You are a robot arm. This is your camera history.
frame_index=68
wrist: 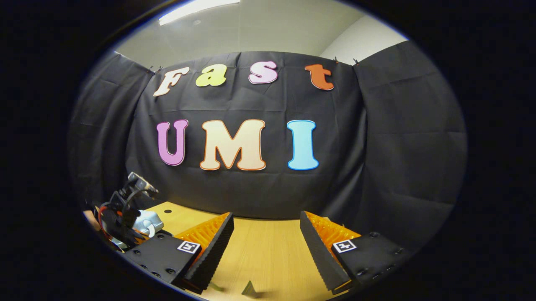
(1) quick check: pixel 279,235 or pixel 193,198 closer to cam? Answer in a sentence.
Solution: Comparing pixel 279,235 with pixel 193,198, the nearer to the camera is pixel 279,235.
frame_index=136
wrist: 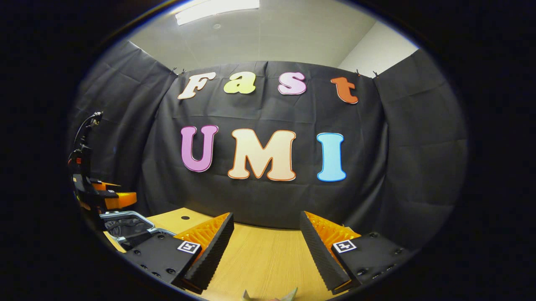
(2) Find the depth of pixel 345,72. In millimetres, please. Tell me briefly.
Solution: Along the camera's viewing axis, pixel 345,72 is 793 mm out.
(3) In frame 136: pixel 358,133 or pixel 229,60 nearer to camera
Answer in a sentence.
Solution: Of the two, pixel 358,133 and pixel 229,60, the one nearest the camera is pixel 358,133.
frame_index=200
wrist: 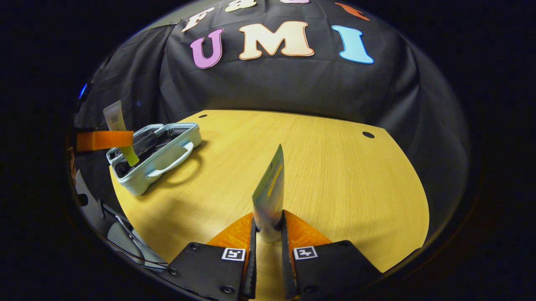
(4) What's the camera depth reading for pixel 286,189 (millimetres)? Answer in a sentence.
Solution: In this image, the depth of pixel 286,189 is roughly 267 mm.
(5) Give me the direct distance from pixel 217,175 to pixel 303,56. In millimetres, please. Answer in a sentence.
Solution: The segment joining pixel 217,175 and pixel 303,56 has a length of 659 mm.
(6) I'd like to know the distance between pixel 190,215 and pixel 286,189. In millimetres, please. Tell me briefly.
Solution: The straight-line distance between pixel 190,215 and pixel 286,189 is 210 mm.
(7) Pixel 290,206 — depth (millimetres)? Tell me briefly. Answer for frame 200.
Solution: The image puts pixel 290,206 at a depth of 231 mm.
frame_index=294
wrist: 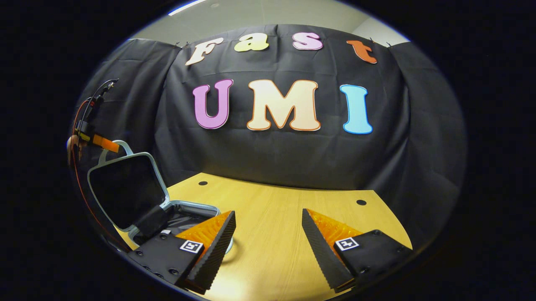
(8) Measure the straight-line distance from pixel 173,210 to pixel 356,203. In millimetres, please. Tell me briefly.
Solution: The Euclidean distance from pixel 173,210 to pixel 356,203 measures 835 mm.
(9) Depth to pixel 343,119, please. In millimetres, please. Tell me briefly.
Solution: Along the camera's viewing axis, pixel 343,119 is 600 mm out.
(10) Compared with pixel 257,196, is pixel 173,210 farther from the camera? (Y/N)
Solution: N
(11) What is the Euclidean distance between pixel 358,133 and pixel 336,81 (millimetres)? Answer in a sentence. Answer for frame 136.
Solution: A straight line from pixel 358,133 to pixel 336,81 would be 486 mm long.
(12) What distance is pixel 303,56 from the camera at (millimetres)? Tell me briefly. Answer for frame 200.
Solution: The camera depth at pixel 303,56 is 449 mm.
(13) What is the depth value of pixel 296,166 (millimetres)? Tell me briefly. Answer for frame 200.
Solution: Pixel 296,166 appears at a camera distance of 325 mm.
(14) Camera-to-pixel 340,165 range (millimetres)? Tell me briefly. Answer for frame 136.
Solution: Pixel 340,165 is at a depth of 690 mm.
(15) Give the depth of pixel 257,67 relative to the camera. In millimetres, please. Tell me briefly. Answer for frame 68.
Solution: Pixel 257,67 appears at a camera distance of 757 mm.
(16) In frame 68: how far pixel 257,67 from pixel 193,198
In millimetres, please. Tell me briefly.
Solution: Pixel 257,67 and pixel 193,198 sit about 1092 mm from each other.
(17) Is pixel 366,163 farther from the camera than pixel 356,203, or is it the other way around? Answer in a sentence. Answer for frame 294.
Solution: Of pixel 366,163 and pixel 356,203, the more distant from the viewpoint is pixel 366,163.
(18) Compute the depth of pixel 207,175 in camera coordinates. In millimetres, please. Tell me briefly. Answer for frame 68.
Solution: The camera is separated from pixel 207,175 by 703 mm.
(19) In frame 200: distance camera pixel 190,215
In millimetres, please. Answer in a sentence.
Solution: As far as I can tell, pixel 190,215 is 204 mm from the camera.
